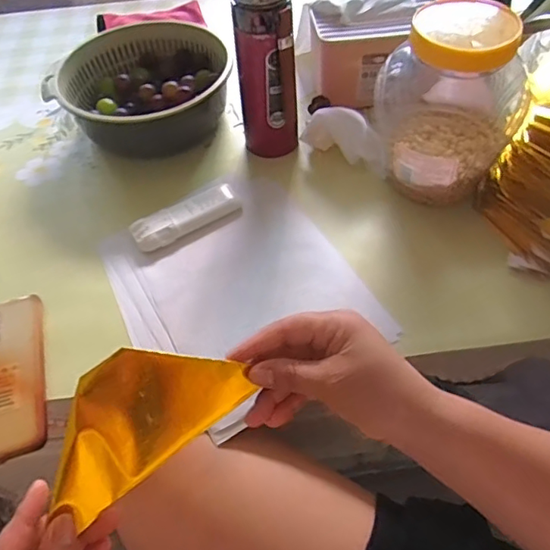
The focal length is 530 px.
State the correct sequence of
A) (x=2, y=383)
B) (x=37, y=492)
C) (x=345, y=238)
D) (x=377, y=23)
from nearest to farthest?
(x=37, y=492) < (x=2, y=383) < (x=345, y=238) < (x=377, y=23)

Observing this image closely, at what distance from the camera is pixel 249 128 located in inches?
25.59

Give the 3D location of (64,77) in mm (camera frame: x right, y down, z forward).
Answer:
(-273, -257, 684)

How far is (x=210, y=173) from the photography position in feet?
2.17

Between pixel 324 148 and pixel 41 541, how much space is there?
507mm

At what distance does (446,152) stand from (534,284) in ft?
0.57

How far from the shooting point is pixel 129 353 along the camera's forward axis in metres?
0.33

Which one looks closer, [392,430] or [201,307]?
[392,430]

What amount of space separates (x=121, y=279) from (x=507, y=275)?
397 millimetres

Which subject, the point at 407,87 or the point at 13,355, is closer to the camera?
the point at 13,355

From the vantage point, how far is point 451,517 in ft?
1.53

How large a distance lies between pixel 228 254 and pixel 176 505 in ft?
0.83

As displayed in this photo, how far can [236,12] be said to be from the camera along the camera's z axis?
54.1cm

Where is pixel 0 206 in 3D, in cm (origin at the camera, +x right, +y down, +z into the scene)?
(-33.2, -8.3, 63.9)

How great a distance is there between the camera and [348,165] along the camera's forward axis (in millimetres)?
637

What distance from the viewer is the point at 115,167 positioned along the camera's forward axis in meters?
0.68

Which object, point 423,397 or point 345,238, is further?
point 345,238

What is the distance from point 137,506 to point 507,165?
0.49m

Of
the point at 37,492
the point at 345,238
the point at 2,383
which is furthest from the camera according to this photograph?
the point at 345,238

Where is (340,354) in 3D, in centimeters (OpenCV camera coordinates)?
(4.3, 5.2, 34.6)

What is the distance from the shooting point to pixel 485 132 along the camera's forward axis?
56.1cm

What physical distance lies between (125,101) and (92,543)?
559mm

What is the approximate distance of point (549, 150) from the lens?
1.646ft
